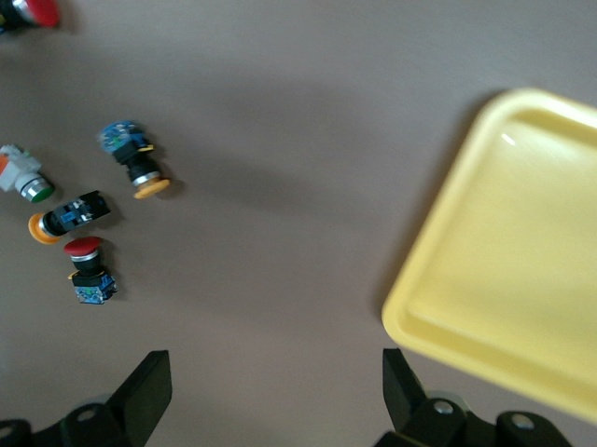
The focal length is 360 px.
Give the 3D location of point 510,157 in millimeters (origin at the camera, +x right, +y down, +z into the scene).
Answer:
(189, -60, 322)

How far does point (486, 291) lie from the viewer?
36.8cm

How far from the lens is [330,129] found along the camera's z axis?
1.126 feet

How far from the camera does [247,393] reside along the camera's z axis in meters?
0.477

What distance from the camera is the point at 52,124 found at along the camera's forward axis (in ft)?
1.301

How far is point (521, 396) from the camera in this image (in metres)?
0.400

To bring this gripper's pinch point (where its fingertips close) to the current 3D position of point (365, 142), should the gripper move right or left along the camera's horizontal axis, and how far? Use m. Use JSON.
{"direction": "right", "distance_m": 0.072}

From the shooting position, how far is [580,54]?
0.940ft

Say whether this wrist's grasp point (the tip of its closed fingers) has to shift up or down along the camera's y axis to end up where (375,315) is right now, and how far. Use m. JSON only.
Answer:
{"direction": "down", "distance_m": 0.041}

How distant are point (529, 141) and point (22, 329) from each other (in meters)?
0.675

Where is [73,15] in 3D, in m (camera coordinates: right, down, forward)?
(-0.224, -0.206, 0.352)

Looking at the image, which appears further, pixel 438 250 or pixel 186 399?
pixel 186 399

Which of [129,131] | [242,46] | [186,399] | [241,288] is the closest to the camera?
[242,46]

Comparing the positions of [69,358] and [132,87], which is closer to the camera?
[132,87]

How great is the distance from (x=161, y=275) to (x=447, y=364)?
1.146 ft

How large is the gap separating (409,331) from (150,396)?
30.2 cm

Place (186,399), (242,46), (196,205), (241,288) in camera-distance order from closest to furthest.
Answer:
(242,46) → (196,205) → (241,288) → (186,399)

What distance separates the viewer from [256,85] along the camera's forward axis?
342 mm

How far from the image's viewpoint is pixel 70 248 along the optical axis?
41.6 cm

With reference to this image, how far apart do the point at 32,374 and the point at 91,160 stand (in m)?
0.378

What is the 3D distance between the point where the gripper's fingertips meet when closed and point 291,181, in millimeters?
229

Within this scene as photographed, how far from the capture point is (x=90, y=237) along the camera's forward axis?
0.432 meters

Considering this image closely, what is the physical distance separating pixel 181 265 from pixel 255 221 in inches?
4.44

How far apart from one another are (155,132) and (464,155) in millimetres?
303

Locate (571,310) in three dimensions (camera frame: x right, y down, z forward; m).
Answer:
(0.271, 0.086, 0.358)

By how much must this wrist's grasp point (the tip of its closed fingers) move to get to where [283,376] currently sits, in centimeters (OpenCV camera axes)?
(-1.2, 13.3, 29.1)
